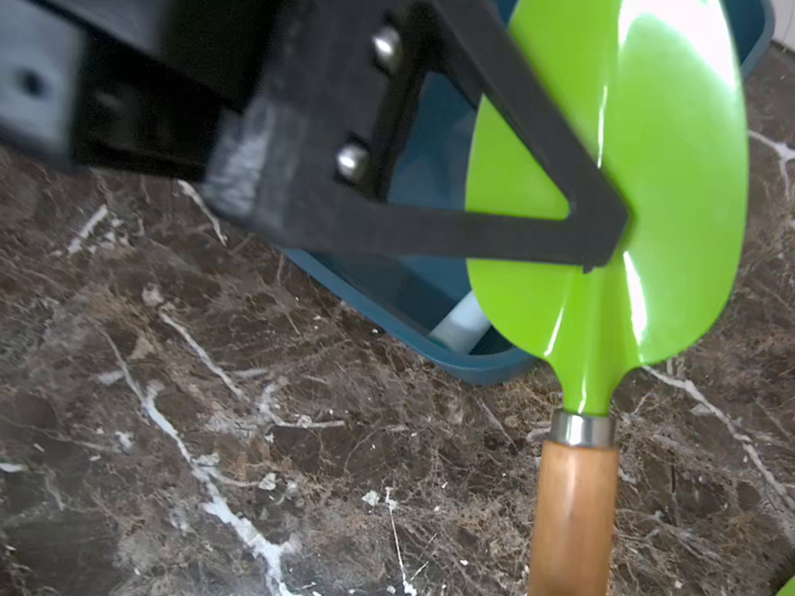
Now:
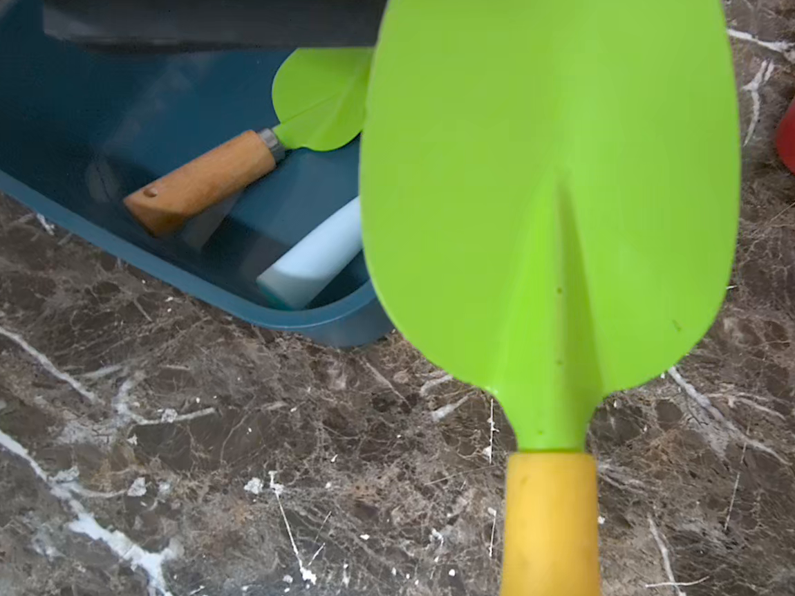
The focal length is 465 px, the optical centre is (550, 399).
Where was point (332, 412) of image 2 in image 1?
[448, 443]
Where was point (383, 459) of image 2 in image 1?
[488, 493]
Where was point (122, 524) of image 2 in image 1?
[250, 513]
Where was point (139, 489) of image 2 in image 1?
[269, 484]
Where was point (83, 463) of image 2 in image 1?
[223, 451]
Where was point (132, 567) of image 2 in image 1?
[254, 554]
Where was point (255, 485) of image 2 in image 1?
[372, 498]
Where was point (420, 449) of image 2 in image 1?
[522, 489]
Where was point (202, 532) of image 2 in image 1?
[320, 533]
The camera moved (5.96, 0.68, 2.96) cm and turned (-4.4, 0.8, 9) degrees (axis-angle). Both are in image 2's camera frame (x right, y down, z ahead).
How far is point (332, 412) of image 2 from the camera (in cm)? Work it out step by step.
Match in image 1: (448, 443)
Lens distortion: small
With the camera's turn undone = (448, 443) rotated by (4.4, -0.8, -9) degrees = (447, 423)
Shift in x = 447 - 332 = 115 px
Pixels from centre = 447 - 550 = -103 px
Depth = (focal length × move right - pixels from centre × move ahead) / shift = (465 × 5.96 - (-103) × 2.96) / 115 = (2771.4 - (-304.88)) / 115 = 3076.28 / 115 = 26.8 cm
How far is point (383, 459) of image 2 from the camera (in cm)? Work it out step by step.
Match in image 1: (488, 493)
Lens distortion: small
With the camera's turn undone = (488, 493) rotated by (4.4, -0.8, -9) degrees = (495, 466)
Shift in x = 495 - 383 = 112 px
Pixels from centre = 495 - 550 = -55 px
Depth = (focal length × move right - pixels from centre × move ahead) / shift = (465 × 5.96 - (-55) × 2.96) / 112 = (2771.4 - (-162.8)) / 112 = 2934.2 / 112 = 26.2 cm
